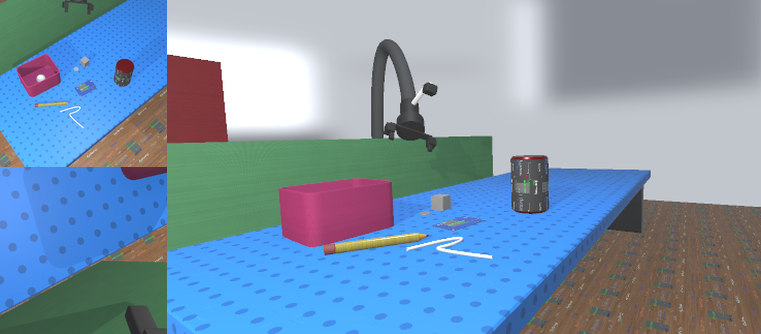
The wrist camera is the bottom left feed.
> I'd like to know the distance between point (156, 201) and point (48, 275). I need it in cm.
21.3
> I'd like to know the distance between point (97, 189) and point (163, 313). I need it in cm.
35.9
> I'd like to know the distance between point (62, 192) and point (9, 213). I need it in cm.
7.9
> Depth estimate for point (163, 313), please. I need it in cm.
55.1
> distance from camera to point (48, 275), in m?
0.279
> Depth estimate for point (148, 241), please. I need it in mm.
1356
